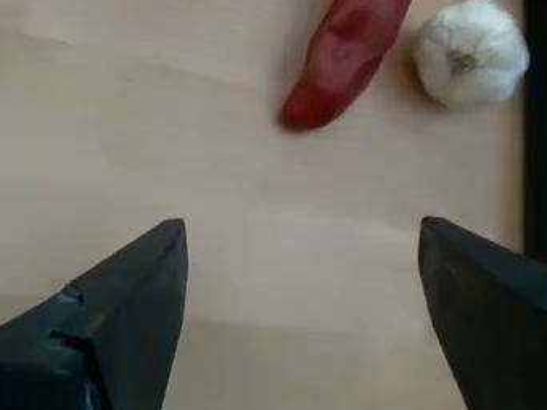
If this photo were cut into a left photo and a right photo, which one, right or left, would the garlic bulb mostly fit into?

Right

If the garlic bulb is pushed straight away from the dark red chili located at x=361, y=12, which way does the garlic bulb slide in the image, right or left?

Right

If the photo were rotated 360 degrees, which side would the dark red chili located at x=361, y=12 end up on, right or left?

Right

